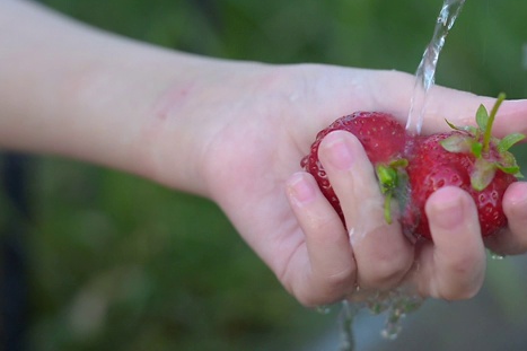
- Who's farther from the camera here, the red strawberry at (463, 170) or point (231, 108)?
- My answer is point (231, 108).
- Let me know the depth of point (78, 103). No need to be exact.
- Maybe 51cm.
- How much distance separates the camera from point (140, 149)? No need to be exact.
- 49cm.
